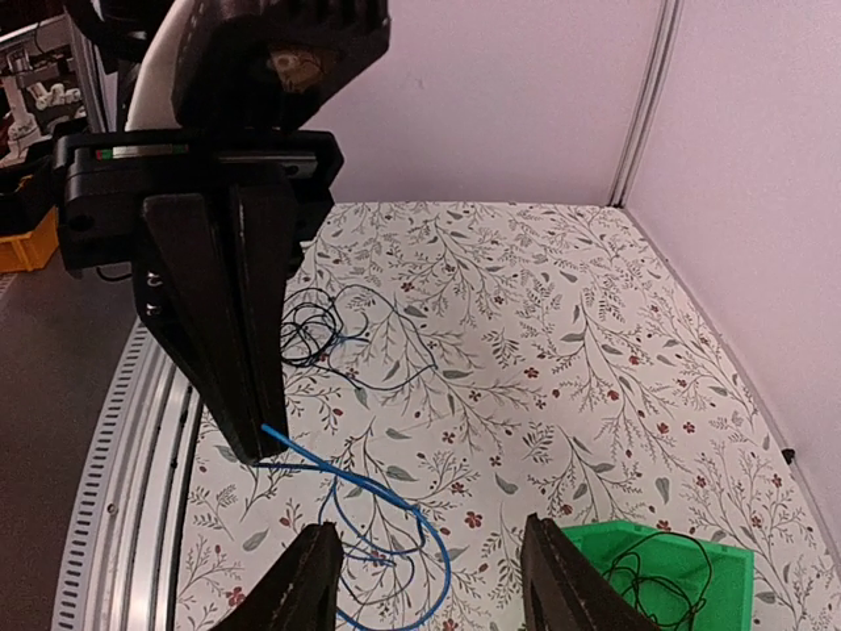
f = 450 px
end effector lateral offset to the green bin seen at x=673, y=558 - 22 centimeters to the right.
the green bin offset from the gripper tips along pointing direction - 12 centimeters.
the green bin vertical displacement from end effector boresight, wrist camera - 23 centimeters down.
